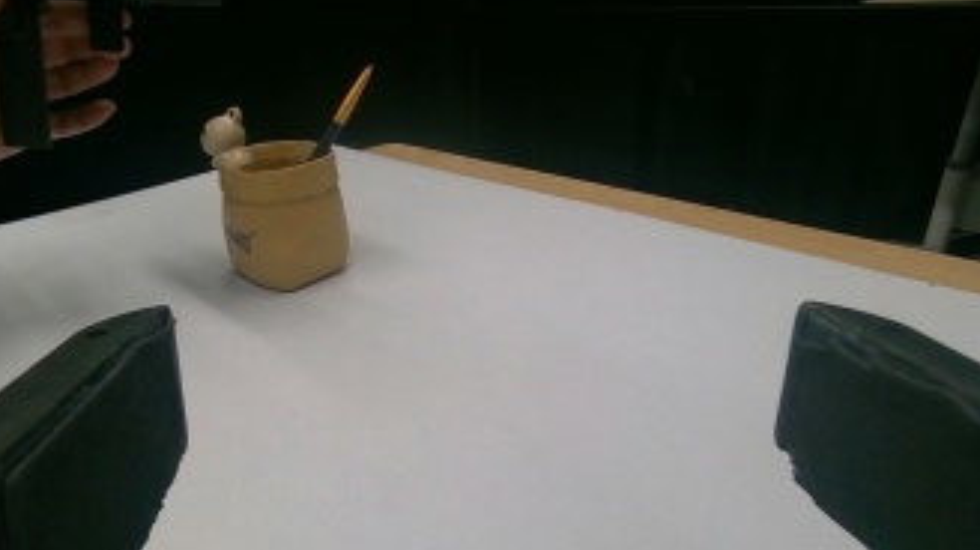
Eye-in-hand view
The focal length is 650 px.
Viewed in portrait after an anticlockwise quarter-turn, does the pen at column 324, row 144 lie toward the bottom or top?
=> bottom
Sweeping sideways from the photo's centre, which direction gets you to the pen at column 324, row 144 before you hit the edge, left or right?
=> left
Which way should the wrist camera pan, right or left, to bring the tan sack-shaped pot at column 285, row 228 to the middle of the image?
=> left
